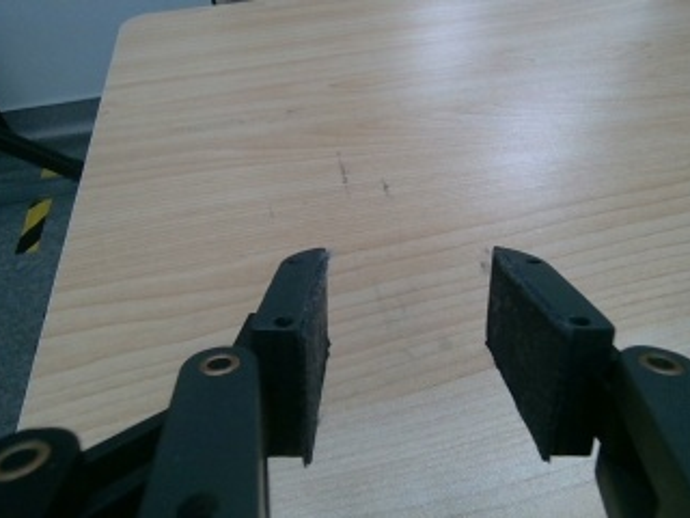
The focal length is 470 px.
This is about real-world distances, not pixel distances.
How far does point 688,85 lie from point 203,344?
355mm

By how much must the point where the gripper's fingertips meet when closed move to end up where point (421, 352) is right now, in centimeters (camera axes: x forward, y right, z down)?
(7.6, 1.8, 3.1)

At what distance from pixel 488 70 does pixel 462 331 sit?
229 mm

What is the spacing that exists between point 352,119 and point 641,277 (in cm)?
18.9

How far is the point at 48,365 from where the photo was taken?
19.5 centimetres

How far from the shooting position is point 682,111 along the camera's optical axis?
11.54 inches

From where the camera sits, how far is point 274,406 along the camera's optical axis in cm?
7.7

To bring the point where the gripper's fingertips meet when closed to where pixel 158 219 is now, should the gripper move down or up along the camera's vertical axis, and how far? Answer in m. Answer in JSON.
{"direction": "up", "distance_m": 0.028}

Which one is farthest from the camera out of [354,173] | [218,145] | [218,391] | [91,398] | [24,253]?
[24,253]

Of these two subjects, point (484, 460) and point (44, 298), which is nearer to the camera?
point (484, 460)

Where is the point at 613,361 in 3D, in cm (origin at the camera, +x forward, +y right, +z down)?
(7.1, 4.2, 1.6)

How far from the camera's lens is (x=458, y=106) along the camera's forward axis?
1.010 feet

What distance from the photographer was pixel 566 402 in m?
0.074

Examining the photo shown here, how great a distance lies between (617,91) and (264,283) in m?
0.274

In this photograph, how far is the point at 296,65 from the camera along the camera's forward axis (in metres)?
0.355

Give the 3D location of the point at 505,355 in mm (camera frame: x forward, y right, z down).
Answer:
(95, 33, 20)

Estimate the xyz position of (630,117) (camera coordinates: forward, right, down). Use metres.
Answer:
(0.291, 0.183, -0.090)

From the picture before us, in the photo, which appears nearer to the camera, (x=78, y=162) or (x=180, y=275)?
(x=180, y=275)

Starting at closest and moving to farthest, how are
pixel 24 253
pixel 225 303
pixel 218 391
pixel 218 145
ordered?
pixel 218 391
pixel 225 303
pixel 218 145
pixel 24 253

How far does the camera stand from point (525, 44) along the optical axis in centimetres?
36.4

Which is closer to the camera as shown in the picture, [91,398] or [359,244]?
[91,398]

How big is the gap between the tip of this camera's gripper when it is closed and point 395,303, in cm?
9.4

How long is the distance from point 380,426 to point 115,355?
11.3 cm

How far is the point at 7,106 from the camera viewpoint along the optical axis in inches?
51.84

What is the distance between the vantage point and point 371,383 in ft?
0.598

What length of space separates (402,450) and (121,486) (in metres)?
0.120

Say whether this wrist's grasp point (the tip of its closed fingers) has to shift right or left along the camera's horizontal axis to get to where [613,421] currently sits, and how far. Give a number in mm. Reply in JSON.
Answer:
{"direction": "right", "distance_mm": 27}
